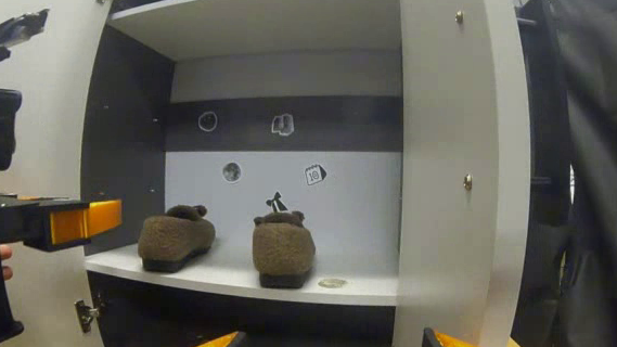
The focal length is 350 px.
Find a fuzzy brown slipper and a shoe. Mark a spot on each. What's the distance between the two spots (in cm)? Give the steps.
Fuzzy brown slipper: at (283, 243), depth ≈ 40.3 cm
Shoe: at (177, 232), depth ≈ 46.2 cm
Gap across the image ≈ 16.6 cm
Depth gap = 46.2 - 40.3 = 5.9 cm
Straight-line distance = √(gap across the image² + depth gap²) = √(16.6² + 5.9²) = 17.6 cm
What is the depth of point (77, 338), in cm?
37.2
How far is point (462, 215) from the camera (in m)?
0.162
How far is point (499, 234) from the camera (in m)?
0.119
